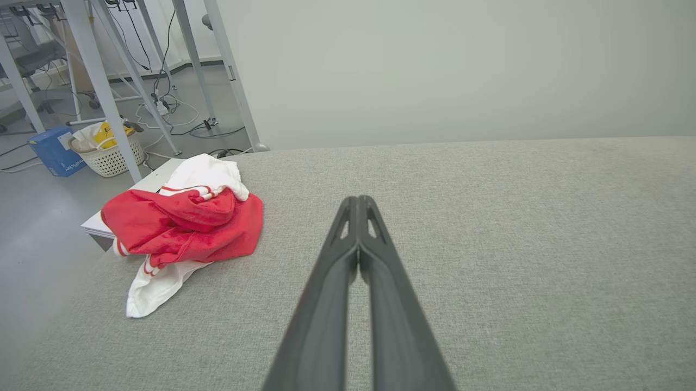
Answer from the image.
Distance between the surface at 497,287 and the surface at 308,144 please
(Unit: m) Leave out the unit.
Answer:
0.603
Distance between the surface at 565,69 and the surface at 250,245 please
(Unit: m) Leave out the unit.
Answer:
0.706
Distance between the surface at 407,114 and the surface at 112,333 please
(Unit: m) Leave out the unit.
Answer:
0.639
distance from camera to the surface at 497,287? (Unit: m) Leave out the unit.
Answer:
0.229
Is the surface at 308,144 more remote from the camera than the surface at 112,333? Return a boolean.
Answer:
true
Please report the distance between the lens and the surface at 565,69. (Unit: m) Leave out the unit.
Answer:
0.548
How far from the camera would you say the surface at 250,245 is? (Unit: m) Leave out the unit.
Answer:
0.283
